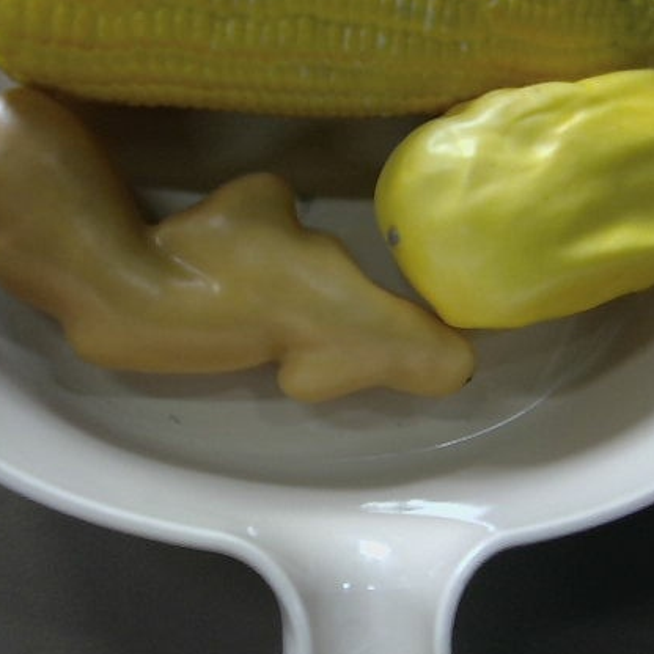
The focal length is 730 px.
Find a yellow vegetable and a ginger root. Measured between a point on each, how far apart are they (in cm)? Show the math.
Yellow vegetable: at (546, 200), depth ≈ 15.1 cm
Ginger root: at (224, 286), depth ≈ 16.7 cm
Offset across the image ≈ 7.0 cm
Depth offset = 16.7 - 15.1 = 1.6 cm
Straight-line distance = √(offset across the image² + depth offset²) = √(7.0² + 1.6²) = 7.2 cm
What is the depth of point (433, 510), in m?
0.163
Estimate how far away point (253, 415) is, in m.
0.188
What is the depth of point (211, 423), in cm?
18.5
